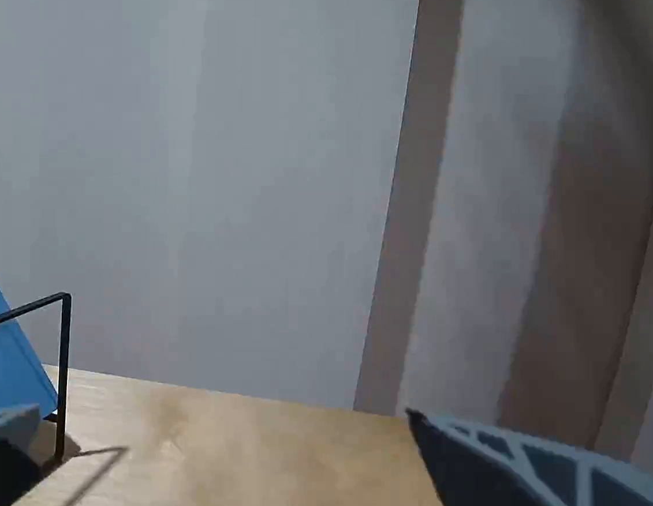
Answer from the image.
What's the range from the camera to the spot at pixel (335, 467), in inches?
I'd estimate 18.9 inches.

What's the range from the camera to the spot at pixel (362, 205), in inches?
I'd estimate 54.5 inches.

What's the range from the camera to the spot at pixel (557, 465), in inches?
I'd estimate 3.5 inches.

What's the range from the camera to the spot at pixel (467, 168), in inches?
I'd estimate 62.5 inches.

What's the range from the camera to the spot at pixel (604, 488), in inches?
I'd estimate 3.2 inches.

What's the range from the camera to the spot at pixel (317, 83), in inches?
I'd estimate 52.3 inches.

